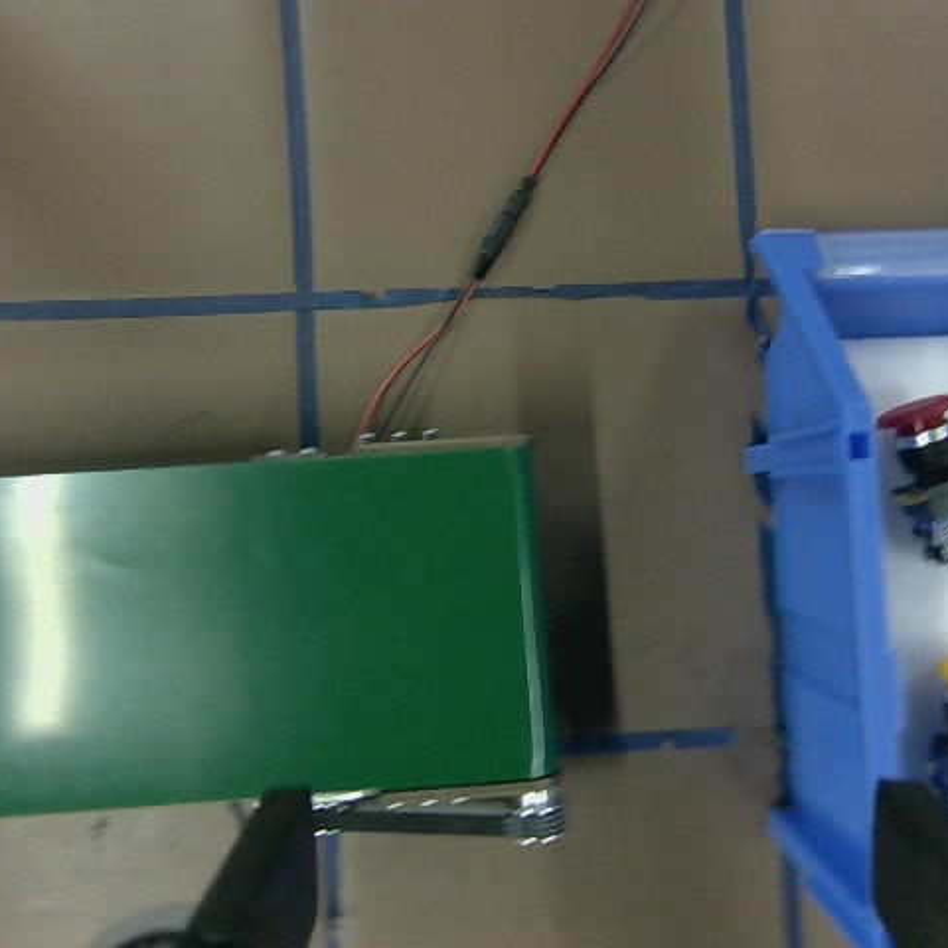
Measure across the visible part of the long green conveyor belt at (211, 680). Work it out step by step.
Real span ≈ 14.6 cm
Endpoints: (195, 466), (221, 799)
Apparent span = sqrt((221 - 195)^2 + (799 - 466)^2) = 334 px
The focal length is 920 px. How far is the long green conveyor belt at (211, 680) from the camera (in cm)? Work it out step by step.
Depth = focal length * real span / apparent span = 920 * 14.6 / 334 = 40.2 cm
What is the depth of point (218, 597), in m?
0.405
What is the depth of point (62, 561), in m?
0.402
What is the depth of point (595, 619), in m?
0.481
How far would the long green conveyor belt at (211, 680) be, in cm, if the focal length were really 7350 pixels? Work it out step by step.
Depth = focal length * real span / apparent span = 7350 * 14.6 / 334 = 321.3 cm
